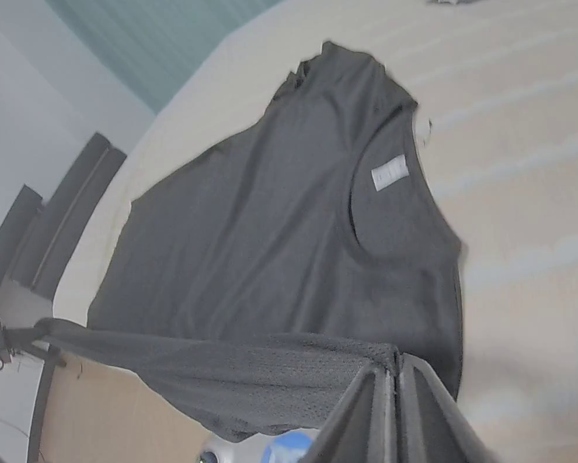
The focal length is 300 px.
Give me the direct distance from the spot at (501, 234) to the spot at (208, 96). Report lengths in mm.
866 millimetres
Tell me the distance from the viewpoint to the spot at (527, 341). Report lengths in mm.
122 millimetres
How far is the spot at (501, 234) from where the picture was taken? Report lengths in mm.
157 millimetres
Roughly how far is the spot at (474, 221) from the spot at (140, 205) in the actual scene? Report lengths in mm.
639 millimetres
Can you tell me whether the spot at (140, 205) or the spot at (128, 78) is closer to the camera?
the spot at (140, 205)
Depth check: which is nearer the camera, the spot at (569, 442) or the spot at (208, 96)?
the spot at (569, 442)
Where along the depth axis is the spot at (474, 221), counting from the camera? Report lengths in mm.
174 millimetres
